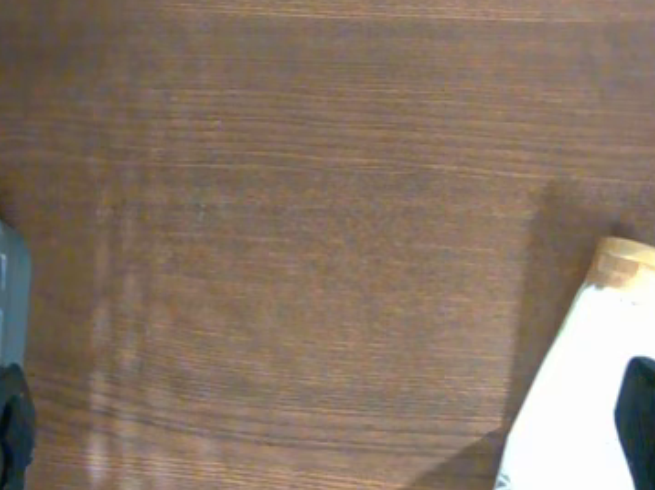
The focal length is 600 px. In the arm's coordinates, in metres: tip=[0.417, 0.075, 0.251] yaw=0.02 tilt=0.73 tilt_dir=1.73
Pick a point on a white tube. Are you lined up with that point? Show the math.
White tube: at (566, 467)
Spot straight below the gripper: (383, 359)
Gap right in the image ≈ 0.092 m
Gap up in the image ≈ -0.051 m
Image right, in the arm's axes = (cos(yaw), sin(yaw)) = (cos(0.02), sin(0.02)) = (1.000, 0.020)
Image up, in the arm's axes = (-sin(yaw), cos(yaw)) = (-0.020, 1.000)
Move = gap right × image right + gap up × image up = 0.092 × (1.000, 0.020) + (-0.051) × (-0.020, 1.000) = (0.093, -0.049) m
Target = tip + move = (0.417, 0.075) + (0.093, -0.049) = (0.510, 0.026) m
Distance to move = √(0.093² + (-0.049)²) = 0.105 m
Lined up (within 0.02 m)? 0.105 ≥ 0.02, so no
